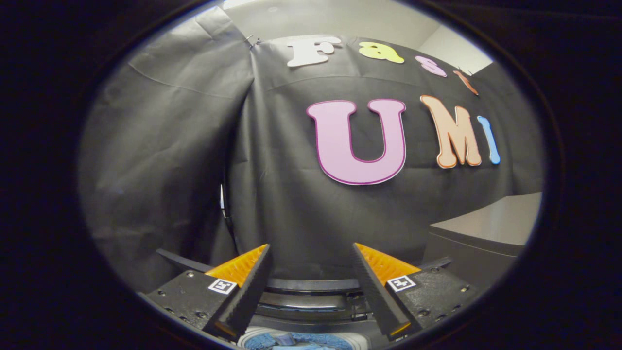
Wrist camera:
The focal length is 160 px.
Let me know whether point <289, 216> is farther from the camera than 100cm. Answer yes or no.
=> no
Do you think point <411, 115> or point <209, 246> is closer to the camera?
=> point <209, 246>
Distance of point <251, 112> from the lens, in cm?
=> 45.5cm
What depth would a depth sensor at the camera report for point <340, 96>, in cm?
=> 44.4cm
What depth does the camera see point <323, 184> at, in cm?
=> 47.1cm
